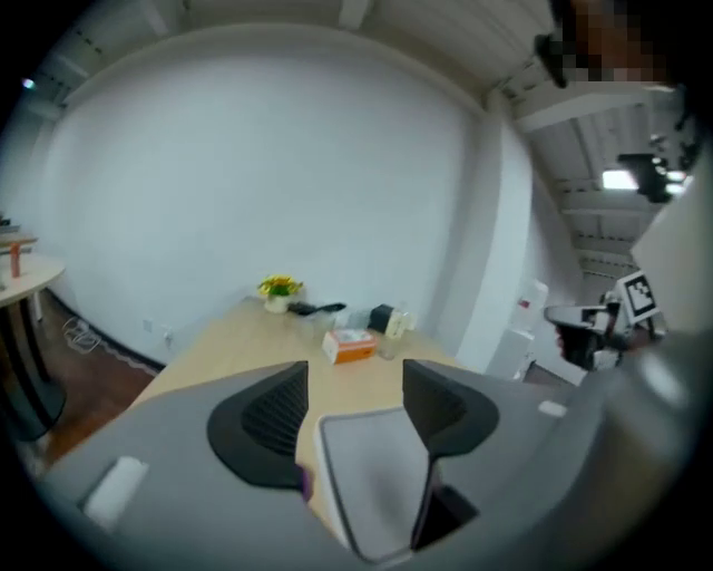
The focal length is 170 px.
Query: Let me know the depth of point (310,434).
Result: approximately 9.6 inches
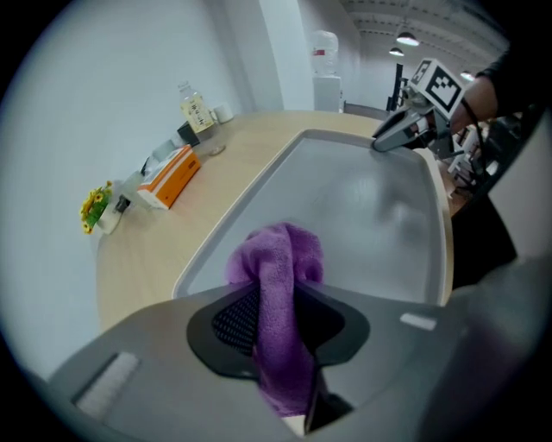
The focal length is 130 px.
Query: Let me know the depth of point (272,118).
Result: approximately 17.2 inches
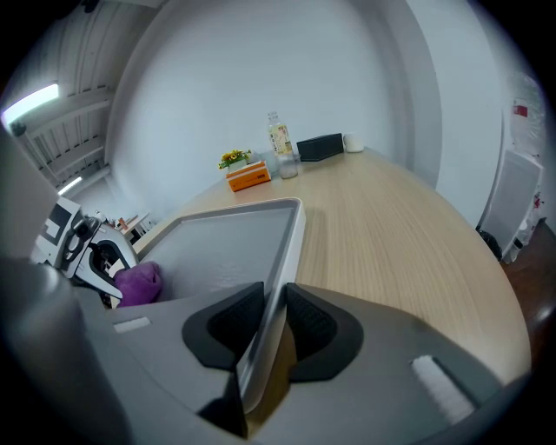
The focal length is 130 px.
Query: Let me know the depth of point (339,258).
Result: approximately 5.4 inches
